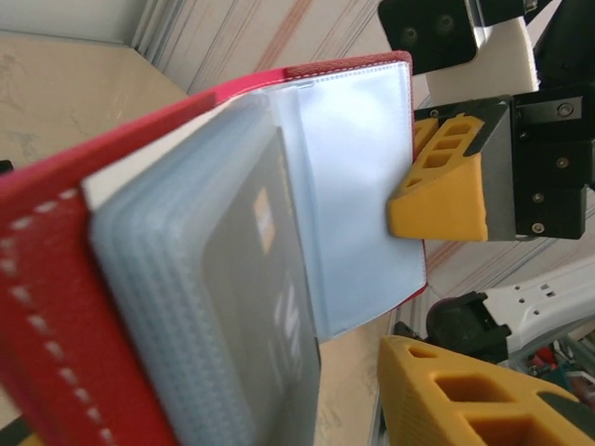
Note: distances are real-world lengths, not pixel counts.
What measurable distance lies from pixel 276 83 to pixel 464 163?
7.5 centimetres

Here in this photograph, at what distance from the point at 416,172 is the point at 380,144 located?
22 mm

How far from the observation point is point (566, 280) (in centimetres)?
41.0

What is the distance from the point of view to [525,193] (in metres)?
0.169

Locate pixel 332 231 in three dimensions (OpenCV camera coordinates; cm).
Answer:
(1.3, 0.4, 12.7)

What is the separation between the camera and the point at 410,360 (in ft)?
0.251

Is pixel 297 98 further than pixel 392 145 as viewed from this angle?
No

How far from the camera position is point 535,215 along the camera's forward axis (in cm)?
16.8

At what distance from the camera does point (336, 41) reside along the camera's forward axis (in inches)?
26.59

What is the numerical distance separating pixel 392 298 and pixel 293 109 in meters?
0.090

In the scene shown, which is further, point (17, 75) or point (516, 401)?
point (17, 75)

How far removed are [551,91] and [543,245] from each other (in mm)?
642

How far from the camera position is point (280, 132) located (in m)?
0.105

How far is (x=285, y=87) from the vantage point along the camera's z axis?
0.103 m

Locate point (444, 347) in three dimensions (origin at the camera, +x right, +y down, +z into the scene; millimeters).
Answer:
(180, 152, 430)

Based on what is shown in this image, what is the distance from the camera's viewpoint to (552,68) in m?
0.202

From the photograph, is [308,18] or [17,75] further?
[308,18]
